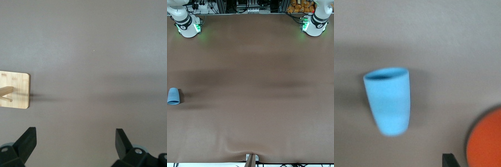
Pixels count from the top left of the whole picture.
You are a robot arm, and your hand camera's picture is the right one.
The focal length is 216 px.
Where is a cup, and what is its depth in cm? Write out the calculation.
Position in the image: (388, 101)
Edges: (369, 105), (410, 99)
Apparent span = sqrt((410 - 369)^2 + (105 - 99)^2) = 41 px
Actual span: about 7.0 cm
Depth = focal length * actual span / apparent span = 216 * 7.0 / 41 = 36.9 cm
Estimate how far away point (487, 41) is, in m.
0.366
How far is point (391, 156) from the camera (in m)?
0.419
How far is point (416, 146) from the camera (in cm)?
41.3
